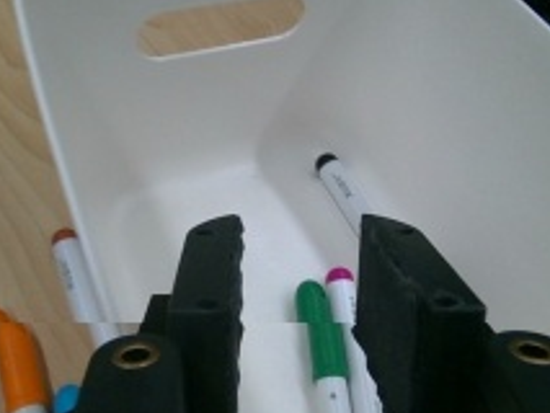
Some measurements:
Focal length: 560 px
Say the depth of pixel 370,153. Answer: 32.6 centimetres.
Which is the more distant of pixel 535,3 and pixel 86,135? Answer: Pixel 535,3.
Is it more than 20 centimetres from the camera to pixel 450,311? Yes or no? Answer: No.
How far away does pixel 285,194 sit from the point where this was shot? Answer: 33.1 centimetres.
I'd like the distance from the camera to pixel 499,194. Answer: 25.6 centimetres.
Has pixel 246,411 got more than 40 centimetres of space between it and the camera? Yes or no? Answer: No.
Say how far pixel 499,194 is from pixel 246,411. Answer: 15.1 centimetres.
